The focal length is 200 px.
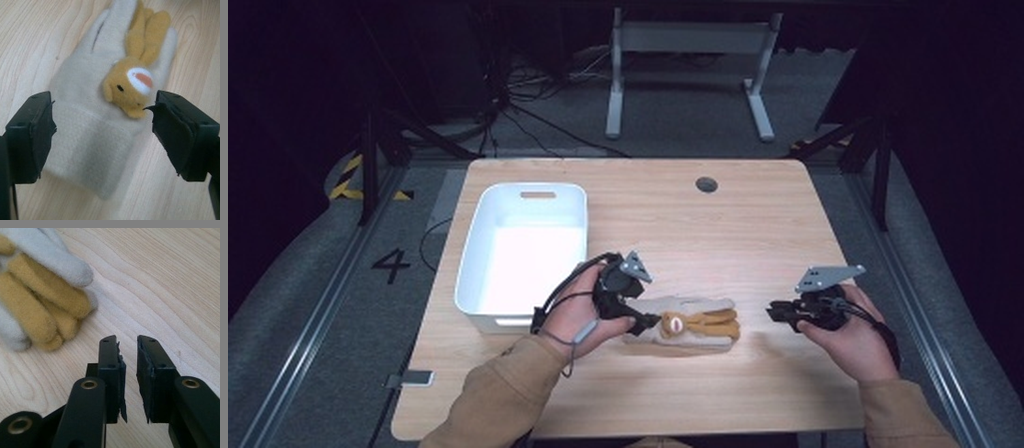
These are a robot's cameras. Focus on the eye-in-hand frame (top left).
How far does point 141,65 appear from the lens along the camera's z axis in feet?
0.511

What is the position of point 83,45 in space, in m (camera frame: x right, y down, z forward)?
(-0.024, -0.059, 0.179)

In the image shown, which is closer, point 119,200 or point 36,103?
point 36,103

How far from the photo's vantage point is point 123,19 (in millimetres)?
182

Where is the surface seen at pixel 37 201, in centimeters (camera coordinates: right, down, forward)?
(-5.9, 7.5, 15.7)

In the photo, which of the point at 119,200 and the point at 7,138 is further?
the point at 119,200

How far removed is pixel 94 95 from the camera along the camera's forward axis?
157 mm

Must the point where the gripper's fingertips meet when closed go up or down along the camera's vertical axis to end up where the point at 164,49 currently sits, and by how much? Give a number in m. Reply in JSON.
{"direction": "up", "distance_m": 0.057}

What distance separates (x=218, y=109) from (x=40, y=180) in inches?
7.37

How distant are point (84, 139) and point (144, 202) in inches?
3.05

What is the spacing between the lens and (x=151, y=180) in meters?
0.180

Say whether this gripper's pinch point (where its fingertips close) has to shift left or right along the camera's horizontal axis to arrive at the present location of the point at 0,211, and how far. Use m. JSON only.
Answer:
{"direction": "left", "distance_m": 0.020}

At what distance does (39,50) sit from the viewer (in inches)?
8.02

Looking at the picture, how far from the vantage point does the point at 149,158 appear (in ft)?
0.610

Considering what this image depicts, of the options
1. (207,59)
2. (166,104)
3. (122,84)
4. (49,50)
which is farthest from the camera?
(207,59)

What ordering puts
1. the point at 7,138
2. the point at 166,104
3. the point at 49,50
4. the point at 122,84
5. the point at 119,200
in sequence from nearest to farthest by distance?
the point at 7,138 → the point at 166,104 → the point at 122,84 → the point at 119,200 → the point at 49,50

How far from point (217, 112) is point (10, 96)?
0.207 meters

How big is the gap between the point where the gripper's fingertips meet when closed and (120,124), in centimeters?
5.3

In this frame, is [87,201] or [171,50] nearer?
[87,201]

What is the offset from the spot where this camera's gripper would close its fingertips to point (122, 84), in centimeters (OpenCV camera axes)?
(1.4, -1.4, 4.0)

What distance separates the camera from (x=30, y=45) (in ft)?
0.670

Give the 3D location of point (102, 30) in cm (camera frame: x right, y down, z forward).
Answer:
(-0.7, -7.2, 18.0)

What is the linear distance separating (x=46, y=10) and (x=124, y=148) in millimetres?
181

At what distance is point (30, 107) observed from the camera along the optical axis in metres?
0.087

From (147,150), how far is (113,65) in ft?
0.275

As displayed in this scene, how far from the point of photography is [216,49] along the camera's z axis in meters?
0.242

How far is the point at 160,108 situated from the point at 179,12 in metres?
0.200
